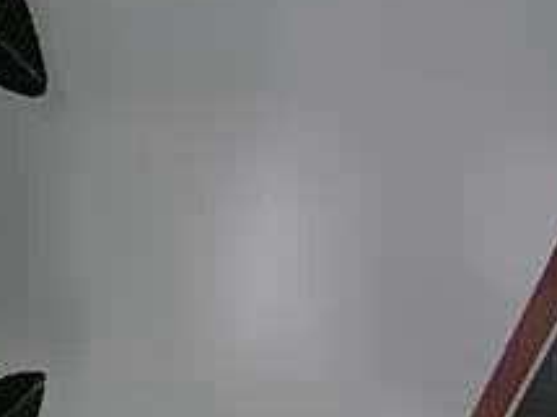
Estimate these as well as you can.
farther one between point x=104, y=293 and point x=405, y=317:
Point x=405, y=317
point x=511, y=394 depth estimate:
3059 mm
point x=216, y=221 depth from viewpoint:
275 mm
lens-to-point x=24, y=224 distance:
222 mm
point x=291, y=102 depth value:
267 mm
